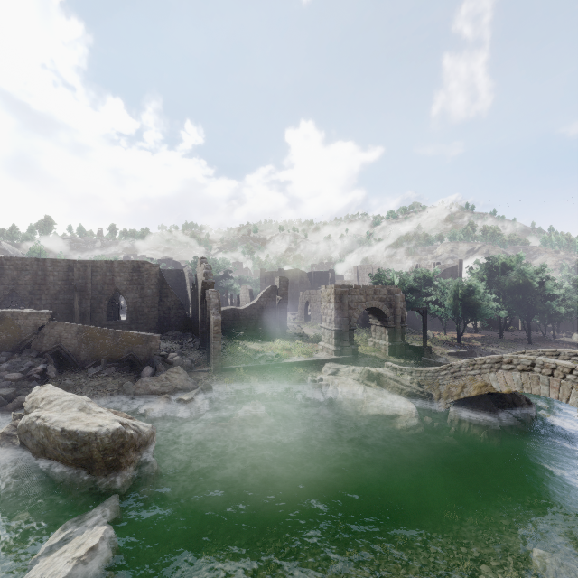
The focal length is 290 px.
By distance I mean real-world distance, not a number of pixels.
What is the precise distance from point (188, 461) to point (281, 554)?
237 inches

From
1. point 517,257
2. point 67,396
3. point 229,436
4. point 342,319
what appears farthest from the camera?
point 517,257

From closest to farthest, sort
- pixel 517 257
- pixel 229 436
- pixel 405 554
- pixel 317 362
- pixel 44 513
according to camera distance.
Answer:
pixel 405 554 < pixel 44 513 < pixel 229 436 < pixel 317 362 < pixel 517 257

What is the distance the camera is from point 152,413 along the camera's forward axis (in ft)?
48.5

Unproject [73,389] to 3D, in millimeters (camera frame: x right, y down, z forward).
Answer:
(-11739, 5488, 15750)

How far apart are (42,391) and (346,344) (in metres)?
19.8

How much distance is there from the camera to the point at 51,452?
958 centimetres

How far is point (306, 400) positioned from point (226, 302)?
106ft

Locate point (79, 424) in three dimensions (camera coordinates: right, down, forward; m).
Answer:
(-6.74, 4.37, 9.28)

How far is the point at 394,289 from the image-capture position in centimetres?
2700

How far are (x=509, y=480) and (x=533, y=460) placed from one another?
2.72m

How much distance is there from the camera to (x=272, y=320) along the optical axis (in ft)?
112

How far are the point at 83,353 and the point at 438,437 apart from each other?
21472 millimetres

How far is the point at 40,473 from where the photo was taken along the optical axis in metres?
10.3

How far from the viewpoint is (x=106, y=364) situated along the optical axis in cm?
1833

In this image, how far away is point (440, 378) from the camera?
17.5 m

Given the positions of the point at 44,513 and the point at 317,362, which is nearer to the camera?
the point at 44,513

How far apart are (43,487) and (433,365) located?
23192mm

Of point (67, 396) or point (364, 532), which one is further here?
point (67, 396)

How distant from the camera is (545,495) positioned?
11.3 meters

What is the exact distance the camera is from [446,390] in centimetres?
1703

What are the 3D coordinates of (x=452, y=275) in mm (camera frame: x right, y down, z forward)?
(32347, -2584, 57031)

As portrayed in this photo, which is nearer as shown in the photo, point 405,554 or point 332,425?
point 405,554
